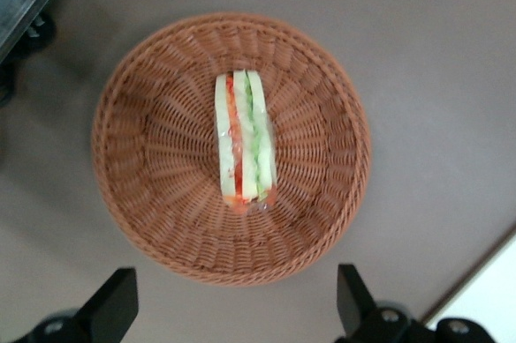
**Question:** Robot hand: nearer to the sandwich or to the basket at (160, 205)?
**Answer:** the sandwich

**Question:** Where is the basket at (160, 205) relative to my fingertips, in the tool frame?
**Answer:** left: 13.1 cm, down: 4.2 cm, forward: 22.9 cm

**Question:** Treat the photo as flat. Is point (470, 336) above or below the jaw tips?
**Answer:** below

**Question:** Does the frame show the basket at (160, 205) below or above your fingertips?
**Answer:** above

